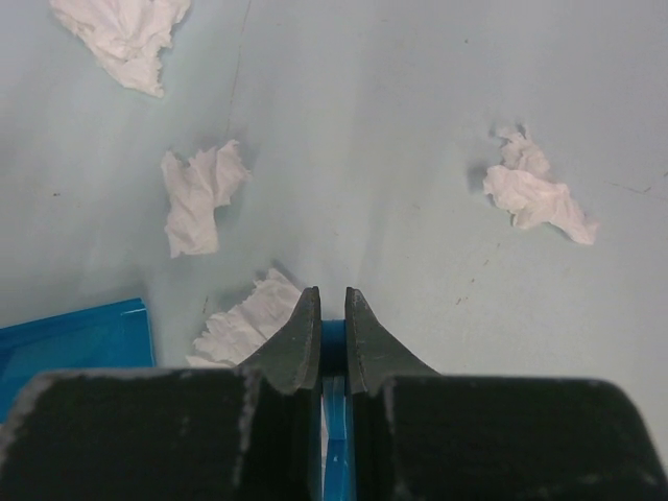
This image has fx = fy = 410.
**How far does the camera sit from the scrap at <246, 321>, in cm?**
roughly 24.4 centimetres

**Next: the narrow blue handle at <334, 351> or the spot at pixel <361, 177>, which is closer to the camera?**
the narrow blue handle at <334, 351>

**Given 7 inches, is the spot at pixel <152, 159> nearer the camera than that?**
no

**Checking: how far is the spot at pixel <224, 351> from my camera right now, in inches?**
roughly 9.5 inches

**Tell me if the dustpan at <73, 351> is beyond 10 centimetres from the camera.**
yes

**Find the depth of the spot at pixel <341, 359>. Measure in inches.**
roughly 3.4 inches

